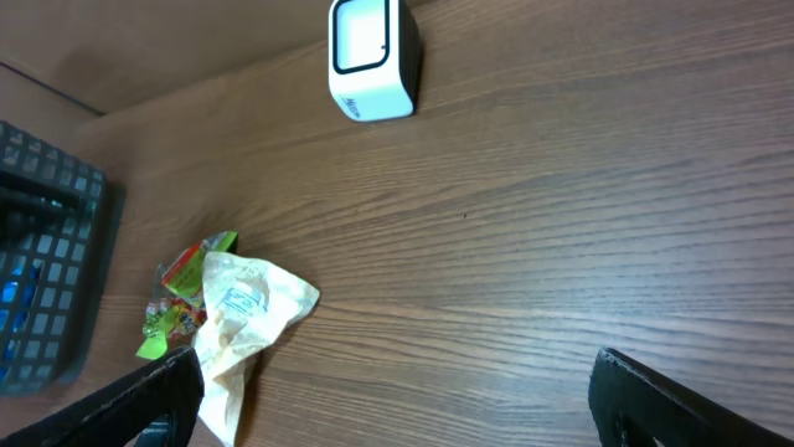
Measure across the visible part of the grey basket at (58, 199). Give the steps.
Real size ≈ 33.7 cm
Edge pixels: (61, 152), (61, 381)
Size in the image = 381 - 152 = 229 px
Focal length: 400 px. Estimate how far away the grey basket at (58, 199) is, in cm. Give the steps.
Depth = focal length · real size / size in the image = 400 · 33.7 / 229 = 58.9 cm
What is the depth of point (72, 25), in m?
0.649
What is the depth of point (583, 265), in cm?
32.5
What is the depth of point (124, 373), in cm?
55.0
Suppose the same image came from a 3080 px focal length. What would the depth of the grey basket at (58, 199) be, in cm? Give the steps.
Depth = focal length · real size / size in the image = 3080 · 33.7 / 229 = 453.3 cm
